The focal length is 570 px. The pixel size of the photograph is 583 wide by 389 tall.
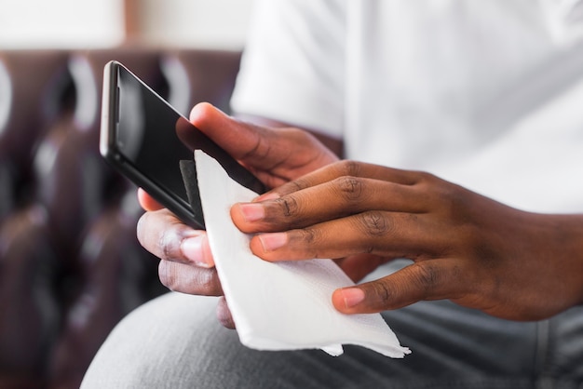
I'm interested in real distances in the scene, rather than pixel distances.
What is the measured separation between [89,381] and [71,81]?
1.61 feet

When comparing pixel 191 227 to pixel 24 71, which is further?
pixel 24 71

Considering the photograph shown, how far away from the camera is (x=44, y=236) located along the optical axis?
2.48ft

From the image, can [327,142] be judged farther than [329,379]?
Yes

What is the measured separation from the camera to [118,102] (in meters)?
0.32

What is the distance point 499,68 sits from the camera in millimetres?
616

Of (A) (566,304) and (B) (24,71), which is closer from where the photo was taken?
(A) (566,304)

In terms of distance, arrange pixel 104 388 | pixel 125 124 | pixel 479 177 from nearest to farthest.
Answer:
pixel 125 124, pixel 104 388, pixel 479 177

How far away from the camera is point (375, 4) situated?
25.7 inches

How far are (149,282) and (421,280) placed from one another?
20.3 inches

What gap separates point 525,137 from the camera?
1.97 ft

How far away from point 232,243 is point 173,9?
83cm

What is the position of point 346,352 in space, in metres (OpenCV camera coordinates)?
(0.05, 0.13, 0.47)

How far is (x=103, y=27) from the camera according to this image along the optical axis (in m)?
1.02

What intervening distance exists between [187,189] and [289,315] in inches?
3.9

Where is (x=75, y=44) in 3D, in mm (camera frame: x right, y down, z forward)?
(-316, -221, 829)

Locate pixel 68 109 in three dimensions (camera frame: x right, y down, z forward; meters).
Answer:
(-0.31, -0.12, 0.79)

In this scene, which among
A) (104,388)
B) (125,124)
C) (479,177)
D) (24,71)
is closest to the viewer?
(125,124)

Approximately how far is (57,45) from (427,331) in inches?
25.3

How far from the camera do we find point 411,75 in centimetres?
65

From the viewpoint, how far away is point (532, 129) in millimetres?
598

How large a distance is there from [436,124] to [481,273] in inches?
11.5

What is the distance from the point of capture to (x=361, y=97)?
652 millimetres
